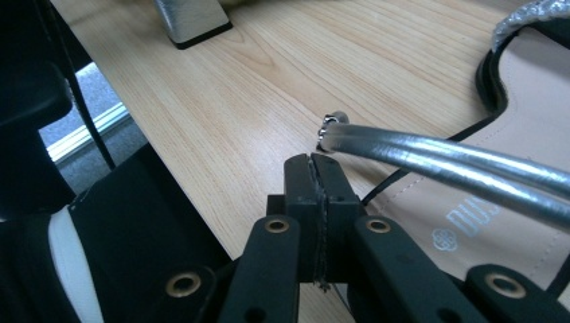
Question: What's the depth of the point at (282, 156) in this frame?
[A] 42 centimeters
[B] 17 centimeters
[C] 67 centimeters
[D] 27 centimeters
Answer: [B] 17 centimeters

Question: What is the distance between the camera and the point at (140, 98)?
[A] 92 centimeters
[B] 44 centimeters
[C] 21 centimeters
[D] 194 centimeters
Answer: [C] 21 centimeters

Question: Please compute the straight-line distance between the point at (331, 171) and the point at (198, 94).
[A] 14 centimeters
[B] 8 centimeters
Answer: [A] 14 centimeters

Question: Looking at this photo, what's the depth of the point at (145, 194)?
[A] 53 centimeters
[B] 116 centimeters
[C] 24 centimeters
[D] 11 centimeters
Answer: [C] 24 centimeters

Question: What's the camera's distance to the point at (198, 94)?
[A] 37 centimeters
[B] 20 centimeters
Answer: [B] 20 centimeters

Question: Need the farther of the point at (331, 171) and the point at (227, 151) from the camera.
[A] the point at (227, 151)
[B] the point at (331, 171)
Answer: [A] the point at (227, 151)

